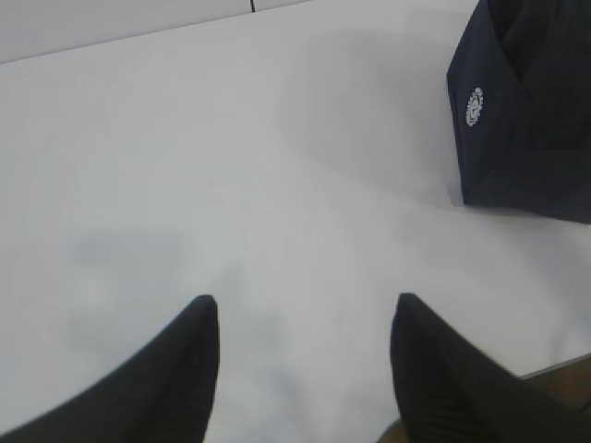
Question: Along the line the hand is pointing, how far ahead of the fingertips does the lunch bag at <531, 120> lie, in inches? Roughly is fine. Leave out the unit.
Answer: 10

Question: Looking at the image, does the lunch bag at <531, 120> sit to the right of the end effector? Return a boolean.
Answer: true

